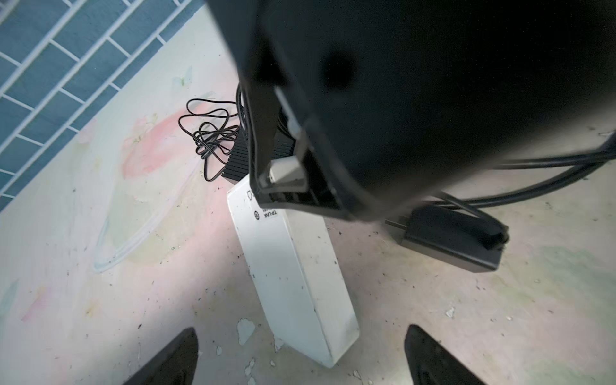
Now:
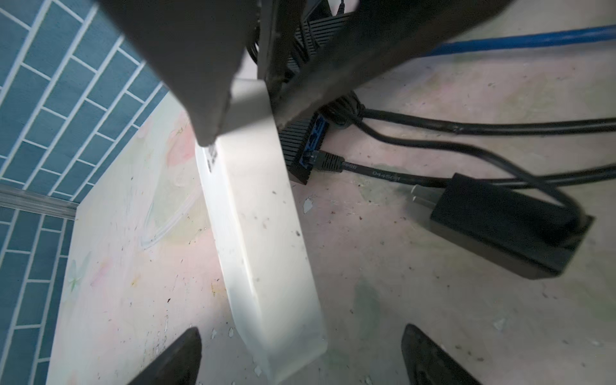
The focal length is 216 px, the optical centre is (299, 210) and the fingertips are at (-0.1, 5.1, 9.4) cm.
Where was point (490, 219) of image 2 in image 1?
[444, 236]
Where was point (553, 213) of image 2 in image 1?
[486, 226]
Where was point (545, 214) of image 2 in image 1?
[481, 228]
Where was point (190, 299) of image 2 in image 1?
[167, 322]
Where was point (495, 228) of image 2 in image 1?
[448, 242]
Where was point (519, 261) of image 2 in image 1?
[468, 262]
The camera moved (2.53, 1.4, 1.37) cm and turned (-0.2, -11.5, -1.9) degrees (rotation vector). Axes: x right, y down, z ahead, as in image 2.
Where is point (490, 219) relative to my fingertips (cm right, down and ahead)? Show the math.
Match in image 1: (444, 236)
Lens distortion: small
Corrected for the turn = (444, 236) rotated by (0.2, 11.5, 1.9) degrees = (517, 246)
Disparity in x = 517 − 490 = 27 px
Pixels from centre = 517 − 299 = 218 px
Depth = (focal length × move right − pixels from centre × move ahead) / disparity = (216 × 2.53 − 218 × 1.37) / 27 = (546.48 − 298.66) / 27 = 247.82 / 27 = 9.2 cm
Right of the camera = (x − centre x) × depth / focal length = (490 − 299) × 9.2 / 216 = 8.1 cm
Down from the camera = (y − centre y) × depth / focal length = (219 − 210) × 9.2 / 216 = 0.4 cm
Offset = (right, down, depth) − fingertips = (8.1, 0.4, 9.2) − (-0.1, 5.1, 9.4) = (8.2, -4.7, -0.2) cm
If I closed now, would that point be between the fingertips? no
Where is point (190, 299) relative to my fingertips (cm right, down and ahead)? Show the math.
Match in image 1: (167, 322)
Lens distortion: small
Corrected for the turn = (167, 322) rotated by (0.2, 11.5, 1.9) degrees = (218, 307)
Disparity in x = 218 − 190 = 28 px
Pixels from centre = 218 − 299 = -81 px
Depth = (focal length × move right − pixels from centre × move ahead) / disparity = (216 × 2.53 − (-81) × 1.37) / 28 = (546.48 − (-110.97)) / 28 = 657.45 / 28 = 23.5 cm
Right of the camera ≈ -11.9 cm
Down from the camera ≈ 9.0 cm
Offset = (right, down, depth) − fingertips = (-11.9, 9.0, 23.5) − (-0.1, 5.1, 9.4) = (-11.8, 3.9, 14.1) cm
If I closed now, would that point be between the fingertips? no
